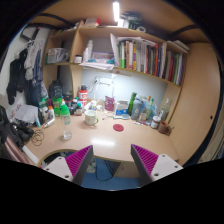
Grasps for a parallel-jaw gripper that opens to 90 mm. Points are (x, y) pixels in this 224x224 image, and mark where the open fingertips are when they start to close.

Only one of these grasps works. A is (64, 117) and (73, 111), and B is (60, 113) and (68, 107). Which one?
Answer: B

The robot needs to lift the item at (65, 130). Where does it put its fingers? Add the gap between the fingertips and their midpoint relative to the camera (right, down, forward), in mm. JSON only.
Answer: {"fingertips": [[58, 109], [70, 112]], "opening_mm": 86, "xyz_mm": [-261, -5, 425]}

